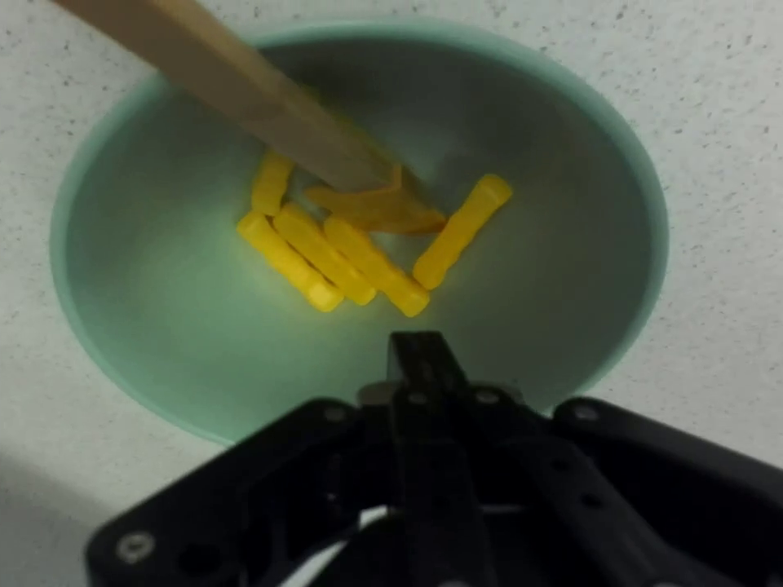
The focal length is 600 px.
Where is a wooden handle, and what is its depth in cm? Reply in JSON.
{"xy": [168, 29], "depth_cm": 9.7}
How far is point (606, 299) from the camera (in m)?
0.174
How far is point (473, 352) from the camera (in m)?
0.219
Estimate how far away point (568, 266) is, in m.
0.188
